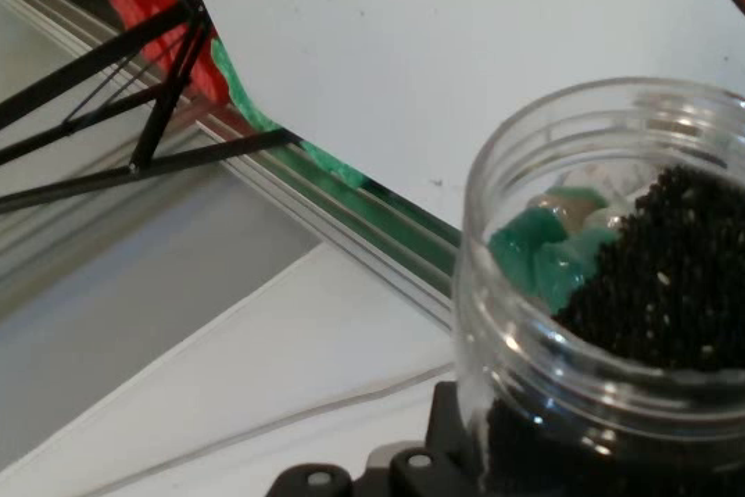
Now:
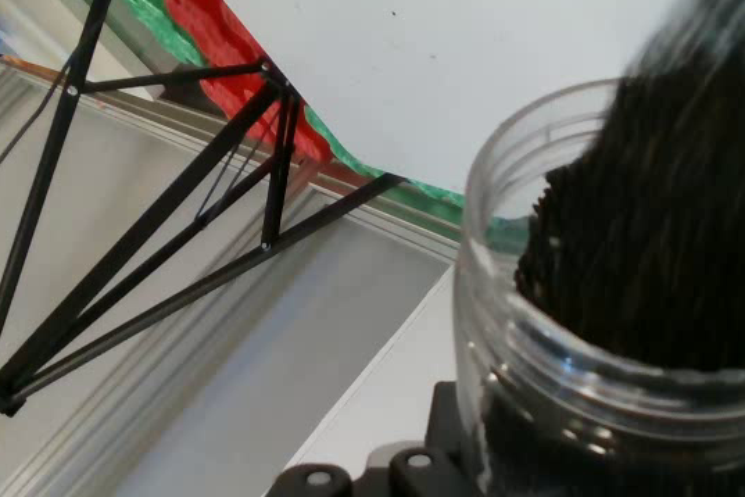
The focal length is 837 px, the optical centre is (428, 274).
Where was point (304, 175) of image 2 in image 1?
[193, 112]
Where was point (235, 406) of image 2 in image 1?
[55, 330]
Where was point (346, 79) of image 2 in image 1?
[264, 17]
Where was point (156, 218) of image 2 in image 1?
[18, 108]
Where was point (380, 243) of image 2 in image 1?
[256, 202]
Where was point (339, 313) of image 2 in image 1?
[194, 261]
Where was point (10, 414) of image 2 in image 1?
out of view
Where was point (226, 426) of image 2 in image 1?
[40, 350]
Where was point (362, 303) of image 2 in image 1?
[222, 257]
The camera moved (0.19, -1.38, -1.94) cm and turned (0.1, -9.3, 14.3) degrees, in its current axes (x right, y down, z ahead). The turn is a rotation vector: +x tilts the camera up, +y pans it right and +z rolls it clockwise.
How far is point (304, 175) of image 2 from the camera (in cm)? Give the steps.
Match in image 1: (193, 112)
Lens distortion: small
Without the rotation = (193, 112) rotated by (-0.1, 9.3, -14.3) degrees = (302, 163)
Parallax in y = 163 − 175 = -12 px
Pixels from centre = 163 − 274 = -111 px
Depth = (focal length × move down − pixels from centre × move ahead) / parallax = (837 × (-1.38) − (-111) × (-1.94)) / (-12) = (-1155.06 − 215.34) / (-12) = -1370.4 / (-12) = 114.2 cm
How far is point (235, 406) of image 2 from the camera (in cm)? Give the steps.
Match in image 1: (55, 330)
Lens distortion: small
Without the rotation = (55, 330) rotated by (-0.1, 9.3, -14.3) degrees = (230, 398)
Parallax in y = 398 − 406 = -8 px, too small to triangulate
Depth ≈ 100.5 cm
